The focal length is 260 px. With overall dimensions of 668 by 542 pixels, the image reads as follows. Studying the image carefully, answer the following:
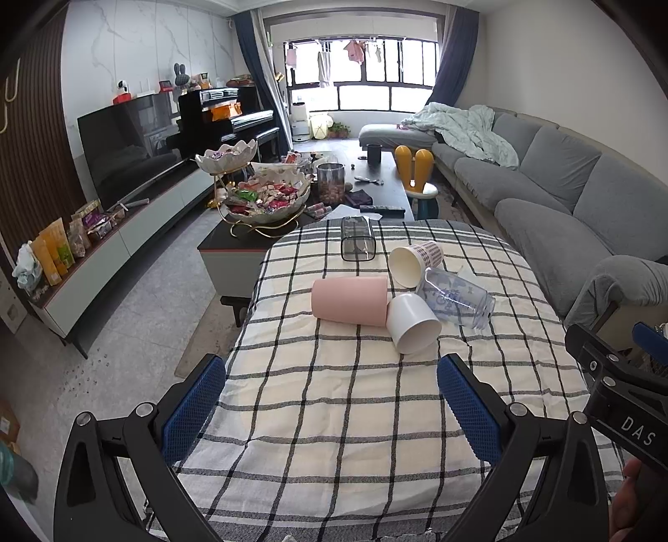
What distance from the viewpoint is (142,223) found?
4.120ft

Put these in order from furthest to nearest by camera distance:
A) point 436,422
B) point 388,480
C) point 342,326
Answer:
point 342,326, point 436,422, point 388,480

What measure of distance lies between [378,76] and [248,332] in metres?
4.92

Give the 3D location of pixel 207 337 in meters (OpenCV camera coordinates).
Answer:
(-0.515, 0.228, 0.965)

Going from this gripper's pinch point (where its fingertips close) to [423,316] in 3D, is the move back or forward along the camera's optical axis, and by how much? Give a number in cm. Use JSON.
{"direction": "forward", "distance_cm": 17.2}

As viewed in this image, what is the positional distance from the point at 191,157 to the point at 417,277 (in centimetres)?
244.6

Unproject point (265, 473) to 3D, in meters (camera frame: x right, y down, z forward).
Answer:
(-0.071, 0.207, 0.216)

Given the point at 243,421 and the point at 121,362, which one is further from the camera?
the point at 121,362

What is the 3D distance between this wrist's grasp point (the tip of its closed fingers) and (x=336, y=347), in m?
0.23

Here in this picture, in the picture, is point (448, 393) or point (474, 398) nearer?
point (474, 398)

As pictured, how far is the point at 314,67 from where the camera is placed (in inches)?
129.55

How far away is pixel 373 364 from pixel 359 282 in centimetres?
11.4

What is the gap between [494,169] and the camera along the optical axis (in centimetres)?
129.0

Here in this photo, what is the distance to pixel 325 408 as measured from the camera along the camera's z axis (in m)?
0.28

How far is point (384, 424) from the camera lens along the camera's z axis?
0.26 metres

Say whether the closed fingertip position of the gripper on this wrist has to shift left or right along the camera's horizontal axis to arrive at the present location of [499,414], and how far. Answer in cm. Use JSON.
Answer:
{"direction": "right", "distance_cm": 5.4}

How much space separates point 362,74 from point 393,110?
2.953ft

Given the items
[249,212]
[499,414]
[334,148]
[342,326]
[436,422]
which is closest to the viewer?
[499,414]

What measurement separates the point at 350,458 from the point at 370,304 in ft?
0.64

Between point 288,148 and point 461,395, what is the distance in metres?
3.51

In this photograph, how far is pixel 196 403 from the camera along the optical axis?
0.251 ft

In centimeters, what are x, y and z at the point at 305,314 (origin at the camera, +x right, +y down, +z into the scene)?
(-3.9, 5.0, 39.8)

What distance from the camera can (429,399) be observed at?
0.28m

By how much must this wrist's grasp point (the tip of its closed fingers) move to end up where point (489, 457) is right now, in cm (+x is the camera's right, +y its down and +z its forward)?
(5.0, 2.0, -7.6)

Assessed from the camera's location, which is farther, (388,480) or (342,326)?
(342,326)

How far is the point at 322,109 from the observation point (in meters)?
3.92

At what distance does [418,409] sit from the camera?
272mm
